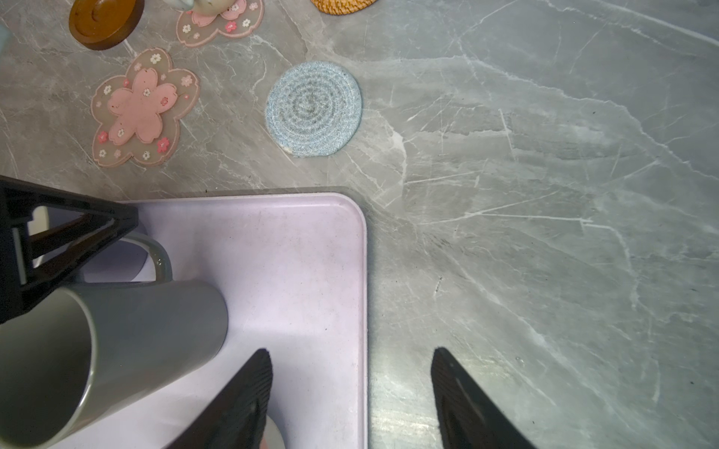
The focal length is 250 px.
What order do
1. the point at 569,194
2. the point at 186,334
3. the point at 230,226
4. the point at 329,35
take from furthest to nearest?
the point at 329,35 > the point at 230,226 > the point at 569,194 > the point at 186,334

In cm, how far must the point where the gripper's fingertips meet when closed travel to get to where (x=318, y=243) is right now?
15.2

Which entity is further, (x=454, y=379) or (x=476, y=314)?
(x=476, y=314)

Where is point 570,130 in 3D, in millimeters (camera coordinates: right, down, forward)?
(197, -73, 226)

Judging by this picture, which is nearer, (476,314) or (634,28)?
(476,314)

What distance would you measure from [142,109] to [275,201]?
21.9cm

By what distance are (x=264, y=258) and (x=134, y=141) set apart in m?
0.222

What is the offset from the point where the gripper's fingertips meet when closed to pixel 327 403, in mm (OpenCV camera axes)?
(-19, 97, 120)

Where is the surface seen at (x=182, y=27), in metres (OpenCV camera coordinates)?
(-0.219, -0.231, 0.328)

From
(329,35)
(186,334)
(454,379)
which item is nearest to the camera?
(454,379)

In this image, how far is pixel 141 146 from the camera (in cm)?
30.1

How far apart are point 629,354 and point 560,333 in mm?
46

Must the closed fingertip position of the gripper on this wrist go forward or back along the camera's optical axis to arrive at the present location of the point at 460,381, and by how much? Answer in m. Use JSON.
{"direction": "back", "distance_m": 0.020}

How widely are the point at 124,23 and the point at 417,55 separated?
38.5cm

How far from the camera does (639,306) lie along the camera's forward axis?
0.193m

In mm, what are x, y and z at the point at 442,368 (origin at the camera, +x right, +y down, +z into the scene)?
(31, 48, 86)

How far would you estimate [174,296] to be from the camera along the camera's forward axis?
0.650ft

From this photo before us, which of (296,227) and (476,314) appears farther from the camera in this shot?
(296,227)

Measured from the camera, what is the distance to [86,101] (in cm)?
33.4

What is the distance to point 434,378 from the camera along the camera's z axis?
0.306 ft

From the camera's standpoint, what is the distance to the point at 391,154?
0.819ft

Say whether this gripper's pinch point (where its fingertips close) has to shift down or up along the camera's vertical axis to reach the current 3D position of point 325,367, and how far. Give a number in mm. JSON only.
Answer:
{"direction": "down", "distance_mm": 72}

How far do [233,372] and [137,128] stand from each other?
290mm

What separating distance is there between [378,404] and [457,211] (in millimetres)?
169

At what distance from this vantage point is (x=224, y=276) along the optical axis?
251 mm

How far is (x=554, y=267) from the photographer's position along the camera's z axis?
0.681ft

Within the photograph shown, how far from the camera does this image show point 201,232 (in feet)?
0.867
